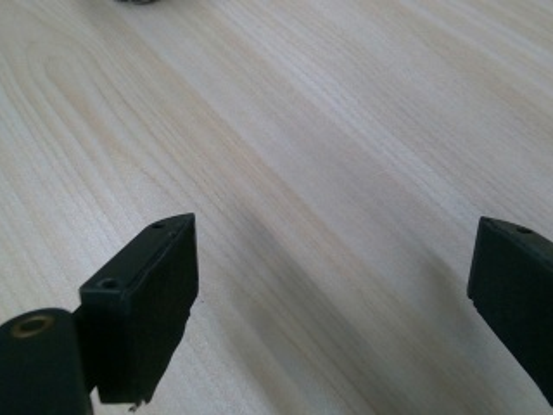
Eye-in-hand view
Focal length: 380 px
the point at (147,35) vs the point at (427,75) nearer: the point at (427,75)
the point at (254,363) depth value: 117 mm
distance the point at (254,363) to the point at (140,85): 114 mm
